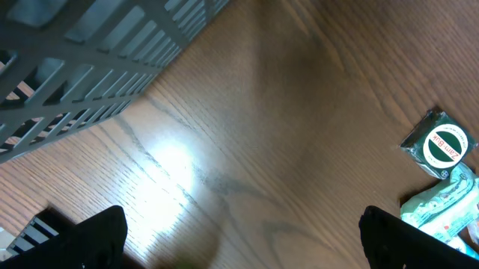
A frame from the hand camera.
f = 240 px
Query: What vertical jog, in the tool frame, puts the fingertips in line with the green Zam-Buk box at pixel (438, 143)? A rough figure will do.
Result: The gripper should go 7 centimeters down.
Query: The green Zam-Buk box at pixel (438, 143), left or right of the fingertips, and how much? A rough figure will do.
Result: I'd say 24 centimeters to the right.
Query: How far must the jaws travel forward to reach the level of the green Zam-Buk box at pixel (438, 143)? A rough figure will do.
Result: About 19 centimeters.
